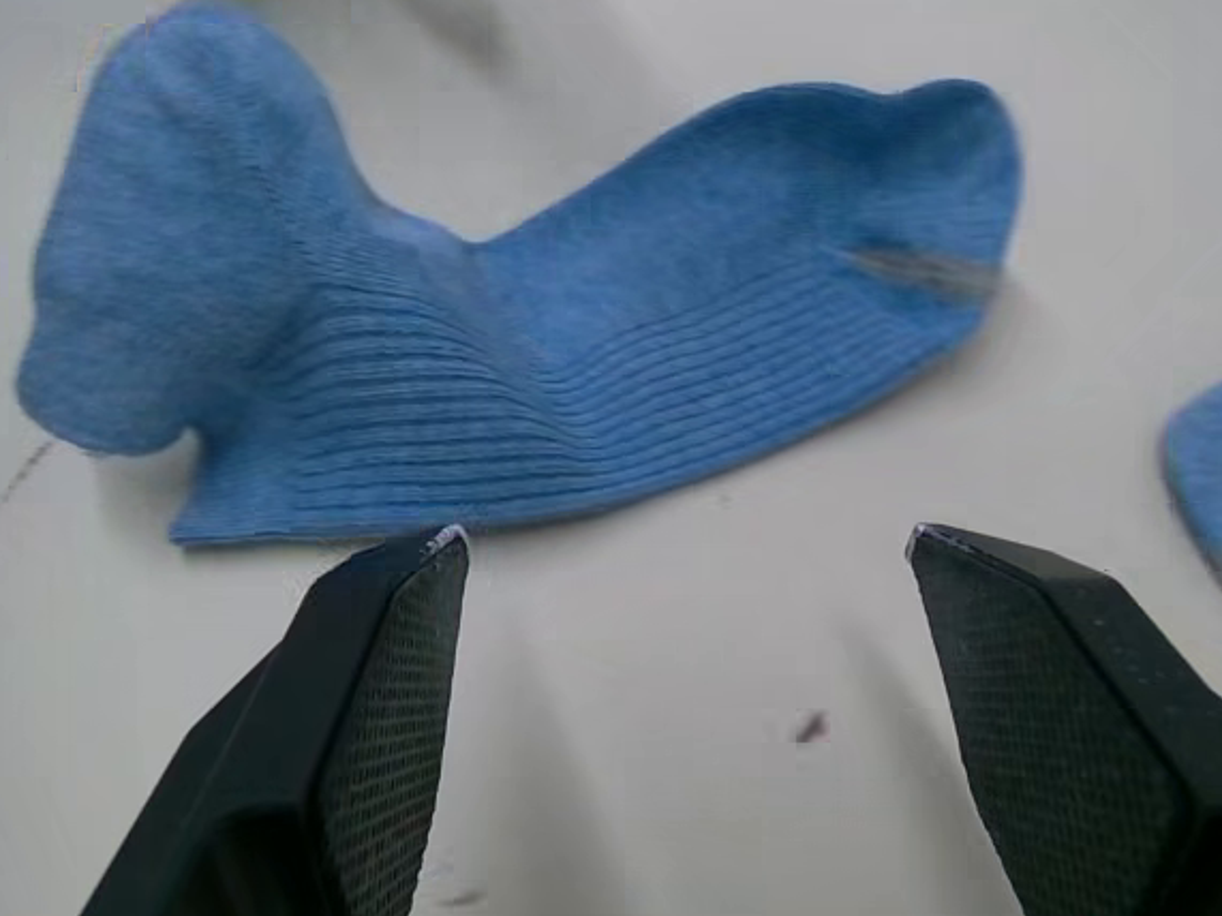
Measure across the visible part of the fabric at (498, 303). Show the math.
Real span ≈ 16.8 cm
Edge pixels: (37, 253), (943, 352)
Span in pixels = √((943 - 37)² + (352 - 253)²) = 911 px
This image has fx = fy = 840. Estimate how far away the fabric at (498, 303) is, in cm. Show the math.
Distance from the camera = focal length · real span / span in pixels = 840 · 16.8 / 911 = 15.5 cm
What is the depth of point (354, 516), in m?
0.148
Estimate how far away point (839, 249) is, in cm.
18.7
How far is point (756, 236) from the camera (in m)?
0.187
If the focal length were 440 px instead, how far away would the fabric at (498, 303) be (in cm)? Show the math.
Distance from the camera = focal length · real span / span in pixels = 440 · 16.8 / 911 = 8.1 cm
